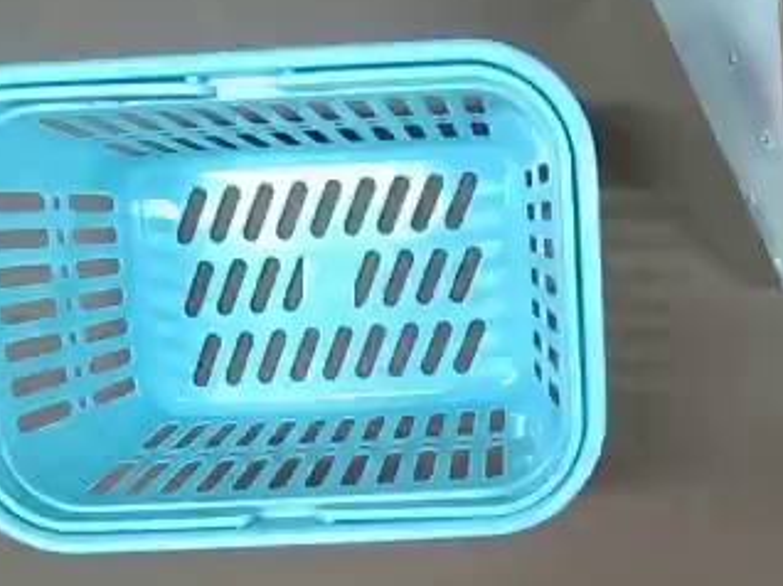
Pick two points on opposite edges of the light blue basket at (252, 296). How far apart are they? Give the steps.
Actual span ≈ 23.1 cm
Edges: (245, 51), (268, 543)
Span in pixels = sqrt((268 - 245)^2 + (543 - 51)^2) = 493 px
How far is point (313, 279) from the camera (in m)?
0.624
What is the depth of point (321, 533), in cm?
46.6
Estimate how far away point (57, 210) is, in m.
0.533
